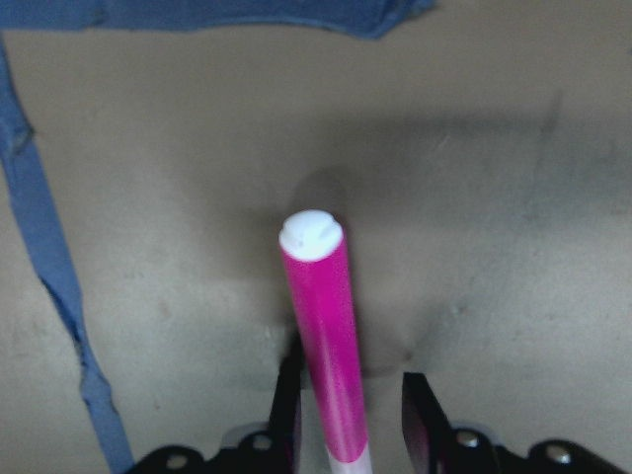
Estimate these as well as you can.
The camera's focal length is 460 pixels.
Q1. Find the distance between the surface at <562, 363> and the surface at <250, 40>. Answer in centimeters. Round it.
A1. 15 centimeters

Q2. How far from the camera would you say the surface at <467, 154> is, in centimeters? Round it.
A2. 11 centimeters

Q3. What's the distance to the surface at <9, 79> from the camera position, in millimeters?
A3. 90 millimeters

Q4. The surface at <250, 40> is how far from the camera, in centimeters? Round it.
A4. 9 centimeters

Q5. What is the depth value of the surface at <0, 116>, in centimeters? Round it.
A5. 9 centimeters

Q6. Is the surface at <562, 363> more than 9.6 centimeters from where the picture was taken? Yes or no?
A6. Yes

